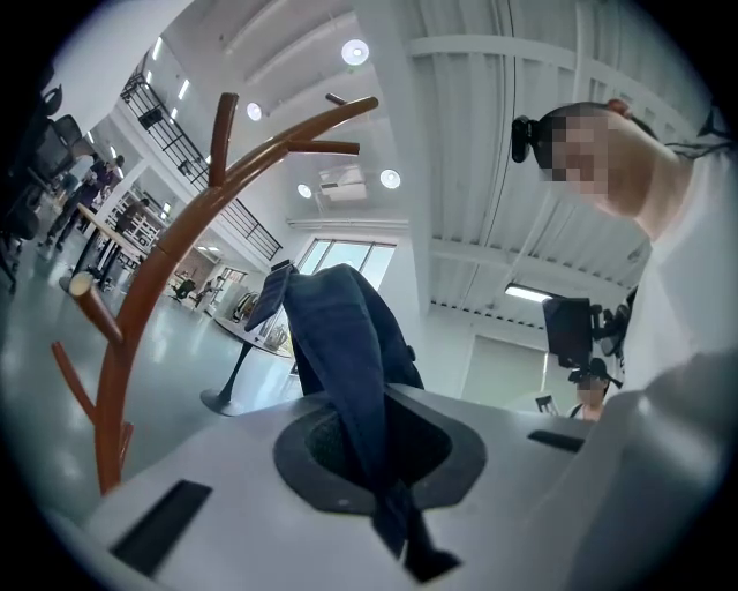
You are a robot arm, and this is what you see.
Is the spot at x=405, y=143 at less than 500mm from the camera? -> no
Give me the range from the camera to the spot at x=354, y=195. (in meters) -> Looks like 4.835m.
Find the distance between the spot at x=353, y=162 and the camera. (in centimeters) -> Depth: 411.7cm.
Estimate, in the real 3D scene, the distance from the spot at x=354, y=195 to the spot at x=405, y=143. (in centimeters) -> Close to 429.7cm.
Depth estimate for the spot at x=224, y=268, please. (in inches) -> Close to 226.9in.
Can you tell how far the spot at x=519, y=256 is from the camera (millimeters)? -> It's roughly 1515mm from the lens.
